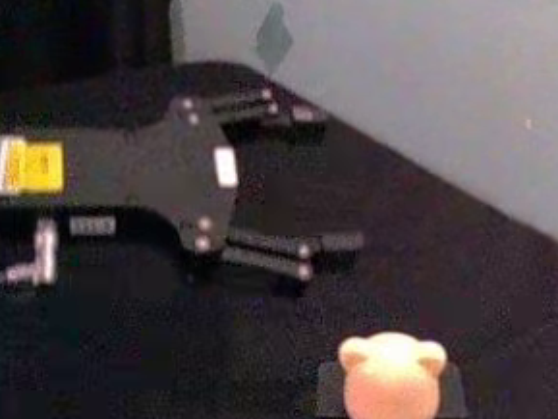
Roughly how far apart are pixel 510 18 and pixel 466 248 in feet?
0.546

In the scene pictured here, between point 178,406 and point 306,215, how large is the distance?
0.203 meters

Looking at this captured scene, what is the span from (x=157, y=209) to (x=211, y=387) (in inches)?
5.20

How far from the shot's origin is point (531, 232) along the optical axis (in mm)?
543

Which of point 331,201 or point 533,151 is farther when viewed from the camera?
point 331,201

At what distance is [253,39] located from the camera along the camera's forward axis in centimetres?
81.5

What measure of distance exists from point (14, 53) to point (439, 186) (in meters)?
0.550

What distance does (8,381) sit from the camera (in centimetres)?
40.6

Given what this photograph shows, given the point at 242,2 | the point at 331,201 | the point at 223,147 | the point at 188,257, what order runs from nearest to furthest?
the point at 188,257 → the point at 223,147 → the point at 331,201 → the point at 242,2

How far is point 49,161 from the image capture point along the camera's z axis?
12.56 inches

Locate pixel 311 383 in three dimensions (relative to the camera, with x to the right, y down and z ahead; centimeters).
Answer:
(1.8, 9.1, 41.1)

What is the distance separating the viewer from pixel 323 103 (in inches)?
29.05

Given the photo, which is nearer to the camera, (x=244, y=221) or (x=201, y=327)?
(x=201, y=327)

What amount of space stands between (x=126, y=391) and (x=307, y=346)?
0.329ft

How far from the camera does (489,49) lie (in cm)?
54.4

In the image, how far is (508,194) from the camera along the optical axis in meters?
0.566

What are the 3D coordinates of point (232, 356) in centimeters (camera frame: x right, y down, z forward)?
(-2.4, 7.9, 42.8)

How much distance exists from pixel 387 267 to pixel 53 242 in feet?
0.838

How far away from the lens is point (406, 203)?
579mm

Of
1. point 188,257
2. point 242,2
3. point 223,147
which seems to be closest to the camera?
point 188,257

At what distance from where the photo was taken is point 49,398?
39.8 centimetres

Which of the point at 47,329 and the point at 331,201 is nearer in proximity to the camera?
the point at 47,329

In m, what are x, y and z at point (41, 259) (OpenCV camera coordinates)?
(-0.089, 0.018, 0.299)
